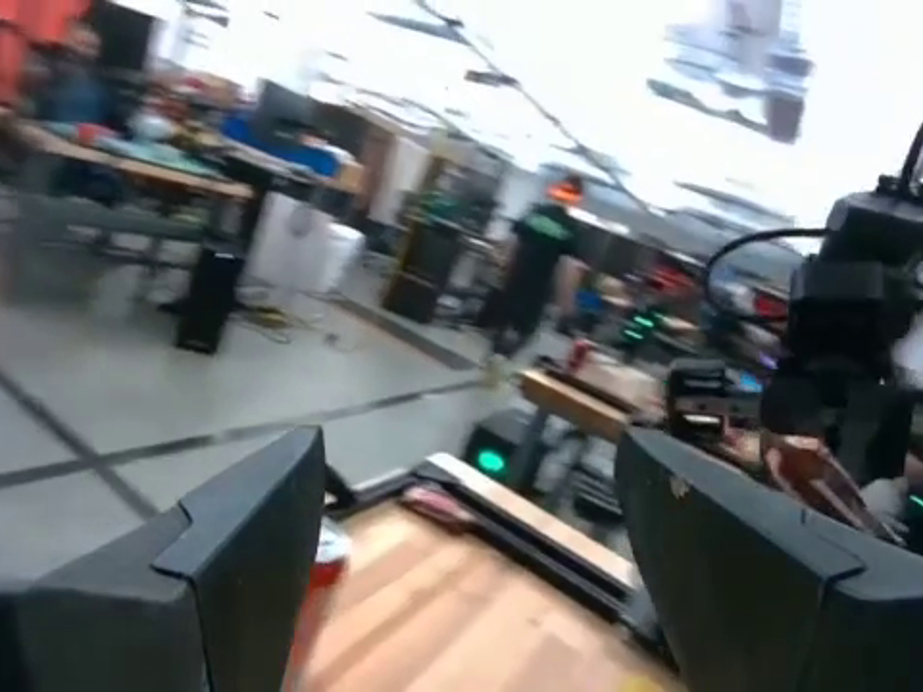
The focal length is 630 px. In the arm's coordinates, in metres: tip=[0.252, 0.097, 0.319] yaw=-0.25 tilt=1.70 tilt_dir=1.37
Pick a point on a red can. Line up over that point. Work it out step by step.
Red can: at (329, 568)
Where the gripper would land: below the picture
Offset right in the picture ~ 0.000 m
Offset up in the picture ~ 0.288 m
Picture right, in the arm's axes = (cos(yaw), sin(yaw)) = (cos(-0.25), sin(-0.25)) = (0.969, -0.247)
Picture up, in the arm's axes = (-sin(yaw), cos(yaw)) = (0.247, 0.969)
Move = offset right * picture right + offset up * picture up = 0.000 * (0.969, -0.247) + 0.288 * (0.247, 0.969) = (0.071, 0.279) m
Target = tip + move = (0.252, 0.097) + (0.071, 0.279) = (0.323, 0.376) m
Length of the move = sqrt(0.071**2 + 0.279**2) = 0.288 m
Lined up before moving (within 0.02 m)? 0.288 >= 0.02, so no
